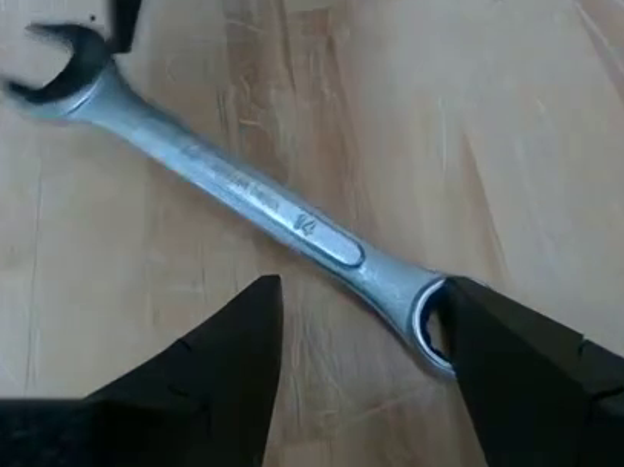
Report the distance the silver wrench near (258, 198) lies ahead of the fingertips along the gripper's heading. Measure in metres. 0.014 m more.
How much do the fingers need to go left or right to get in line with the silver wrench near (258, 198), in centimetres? Best guess: 2.5 cm left.
